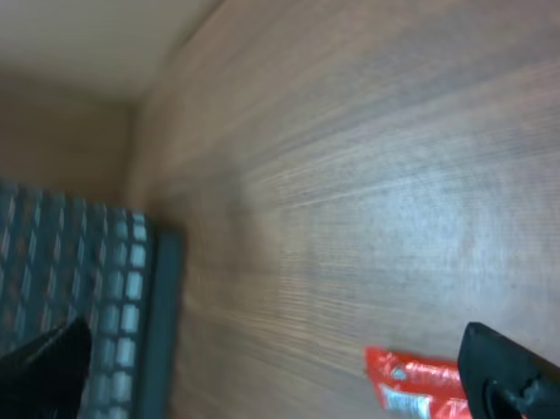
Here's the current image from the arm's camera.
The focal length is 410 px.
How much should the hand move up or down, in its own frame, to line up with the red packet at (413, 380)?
8.8 centimetres down
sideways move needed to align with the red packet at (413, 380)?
6.5 centimetres right
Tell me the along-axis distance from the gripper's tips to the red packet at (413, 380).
About 6.5 centimetres
